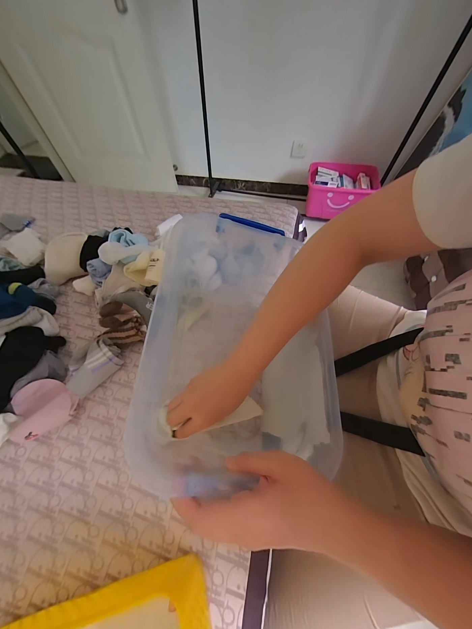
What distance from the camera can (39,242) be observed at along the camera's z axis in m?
0.571

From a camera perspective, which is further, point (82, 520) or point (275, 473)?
point (82, 520)

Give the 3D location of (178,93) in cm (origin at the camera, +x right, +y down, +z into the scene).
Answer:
(-25.1, -97.0, 96.4)

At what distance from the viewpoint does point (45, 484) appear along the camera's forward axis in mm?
327

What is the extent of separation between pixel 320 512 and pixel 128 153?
1730 mm

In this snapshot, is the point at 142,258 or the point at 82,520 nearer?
the point at 82,520

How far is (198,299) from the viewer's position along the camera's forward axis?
458 mm

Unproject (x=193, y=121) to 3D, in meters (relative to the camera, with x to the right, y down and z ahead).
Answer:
(-0.207, -0.948, 1.078)

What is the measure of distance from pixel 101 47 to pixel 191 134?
16.82 inches

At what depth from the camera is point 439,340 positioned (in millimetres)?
213

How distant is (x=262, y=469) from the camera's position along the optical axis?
198mm

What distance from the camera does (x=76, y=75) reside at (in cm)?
95.7

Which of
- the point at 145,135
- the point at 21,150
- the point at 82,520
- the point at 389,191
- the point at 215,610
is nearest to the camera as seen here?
the point at 389,191

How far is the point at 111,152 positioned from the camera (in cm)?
130.3

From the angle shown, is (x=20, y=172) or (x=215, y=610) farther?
(x=20, y=172)

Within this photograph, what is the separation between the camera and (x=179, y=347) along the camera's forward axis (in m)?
0.438

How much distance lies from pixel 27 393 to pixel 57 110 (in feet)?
4.822

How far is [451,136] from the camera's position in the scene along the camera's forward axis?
3.172ft

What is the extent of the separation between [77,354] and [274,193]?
148.0cm

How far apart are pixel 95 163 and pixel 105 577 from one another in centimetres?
181.5

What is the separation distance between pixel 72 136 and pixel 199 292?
56.84 inches

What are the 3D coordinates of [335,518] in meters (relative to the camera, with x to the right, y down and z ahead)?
(0.079, 0.162, 0.174)

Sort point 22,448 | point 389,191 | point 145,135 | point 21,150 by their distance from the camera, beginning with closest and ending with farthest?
1. point 389,191
2. point 22,448
3. point 145,135
4. point 21,150
